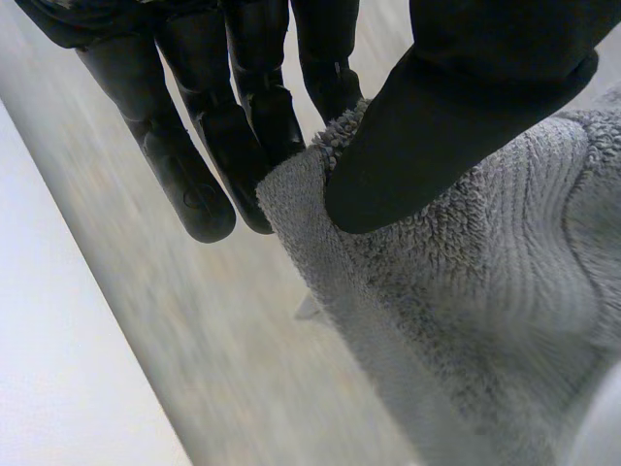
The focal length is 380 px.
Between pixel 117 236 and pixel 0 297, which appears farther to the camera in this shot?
pixel 117 236

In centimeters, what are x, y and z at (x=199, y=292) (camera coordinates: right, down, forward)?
(-17.4, 8.8, 59.0)

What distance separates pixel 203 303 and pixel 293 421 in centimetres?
22.6

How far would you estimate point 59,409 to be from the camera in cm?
43.0

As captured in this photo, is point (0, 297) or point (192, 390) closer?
point (0, 297)

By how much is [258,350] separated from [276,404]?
0.278ft

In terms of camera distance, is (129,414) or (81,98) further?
(81,98)

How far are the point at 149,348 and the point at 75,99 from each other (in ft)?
1.383

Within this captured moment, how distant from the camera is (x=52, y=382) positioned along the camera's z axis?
442 millimetres

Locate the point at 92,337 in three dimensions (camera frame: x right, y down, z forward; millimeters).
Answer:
(-307, 142, 530)

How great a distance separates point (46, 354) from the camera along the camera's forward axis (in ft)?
1.496

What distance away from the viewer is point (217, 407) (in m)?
0.580

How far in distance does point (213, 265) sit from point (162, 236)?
9.5 cm

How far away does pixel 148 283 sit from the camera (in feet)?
1.954

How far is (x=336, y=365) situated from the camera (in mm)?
574

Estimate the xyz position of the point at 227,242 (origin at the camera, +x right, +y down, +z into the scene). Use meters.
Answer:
(-0.130, 0.009, 0.591)

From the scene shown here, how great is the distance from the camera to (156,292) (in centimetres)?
59.4

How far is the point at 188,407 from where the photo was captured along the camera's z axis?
0.582 metres

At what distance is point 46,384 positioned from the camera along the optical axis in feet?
1.423

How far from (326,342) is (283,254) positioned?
0.484 ft

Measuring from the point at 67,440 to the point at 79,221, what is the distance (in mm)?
332
